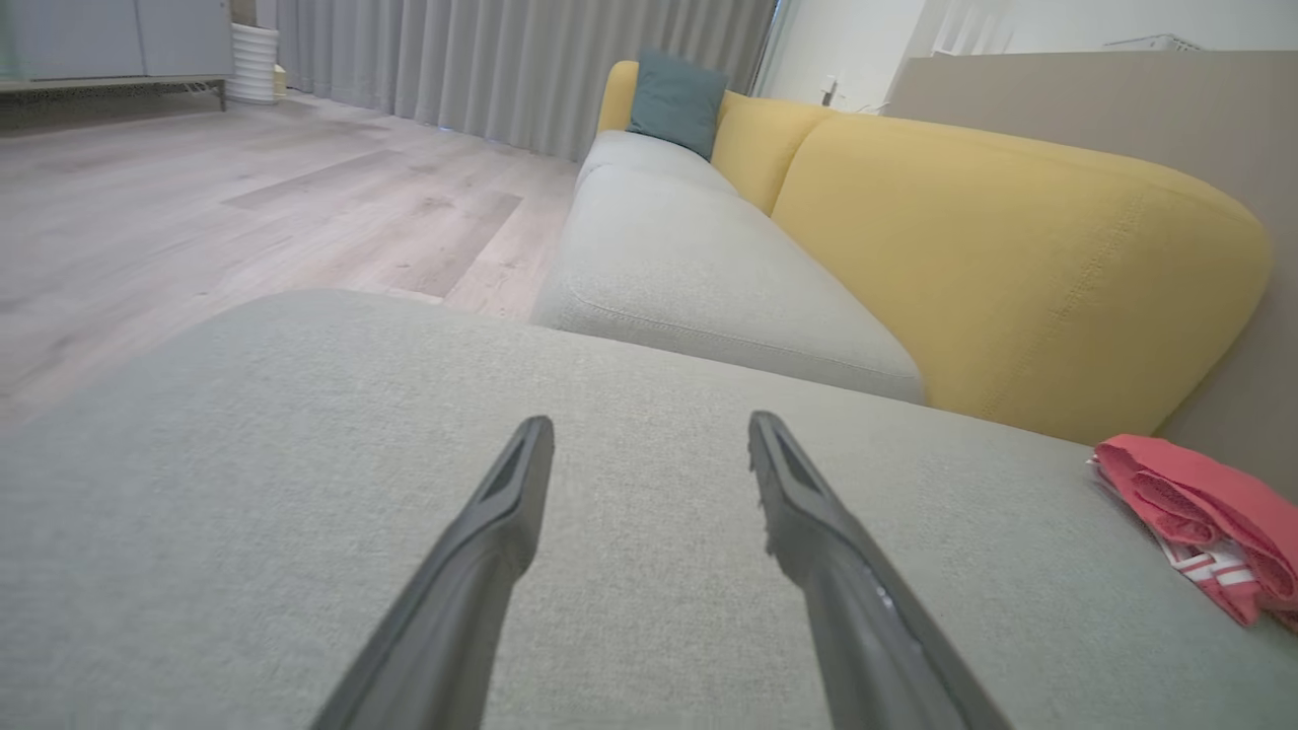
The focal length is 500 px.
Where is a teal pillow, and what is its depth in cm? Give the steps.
Location: (673, 100)
Endpoints: (634, 94), (718, 113)
Apparent span = √((718 - 634)² + (113 - 94)²) = 86 px
True span ≈ 44.2 cm
Distance = focal length · true span / apparent span = 500 · 44.2 / 86 = 257.0 cm
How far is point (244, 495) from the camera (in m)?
0.222
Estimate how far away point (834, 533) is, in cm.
7.4
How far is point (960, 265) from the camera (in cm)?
75.4
